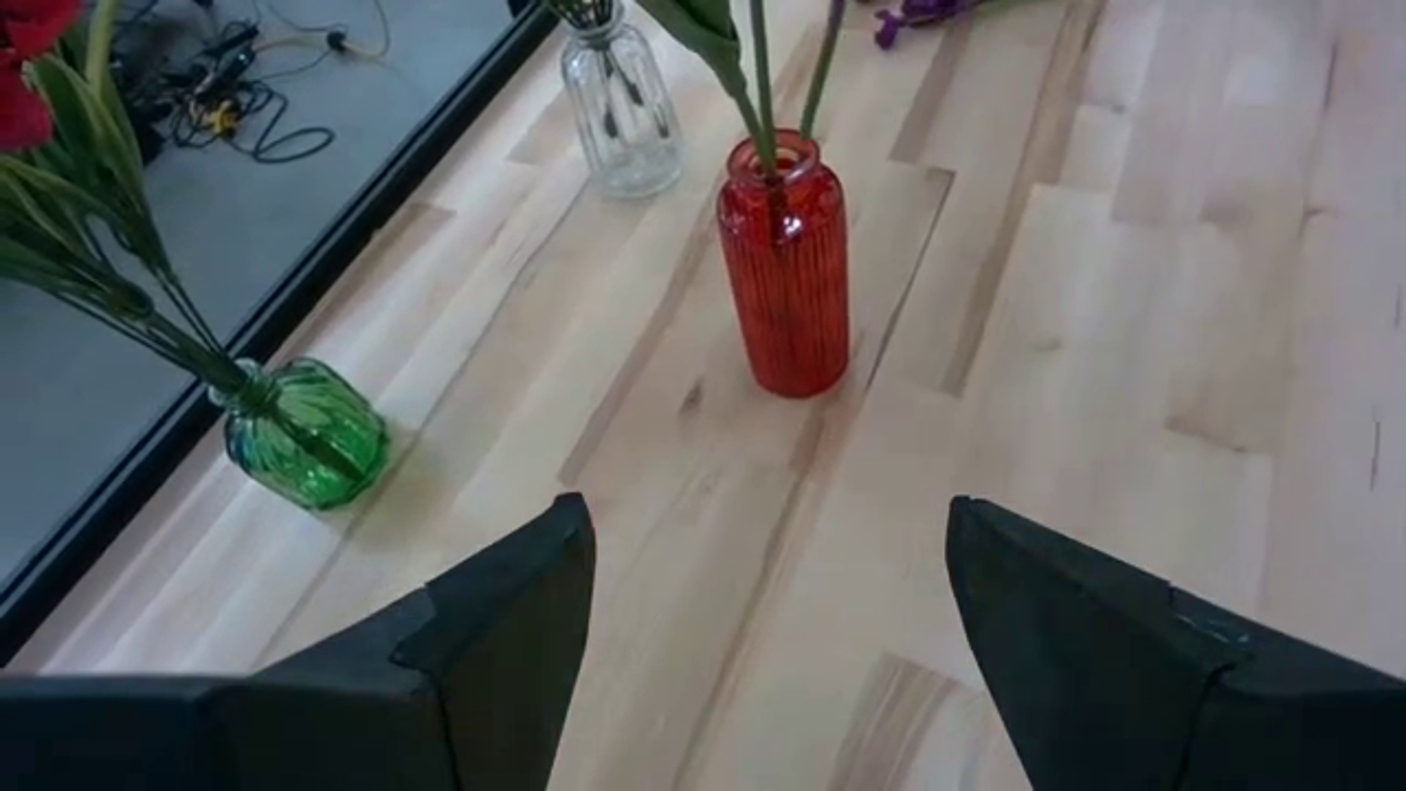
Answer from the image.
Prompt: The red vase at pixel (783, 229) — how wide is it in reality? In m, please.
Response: ~0.050m.

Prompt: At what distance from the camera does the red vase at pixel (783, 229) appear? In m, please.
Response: ~0.275m.

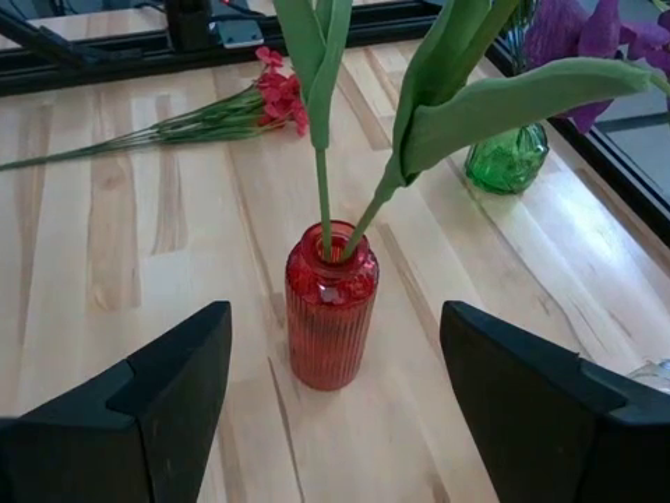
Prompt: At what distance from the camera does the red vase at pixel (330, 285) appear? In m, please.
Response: ~0.235m.

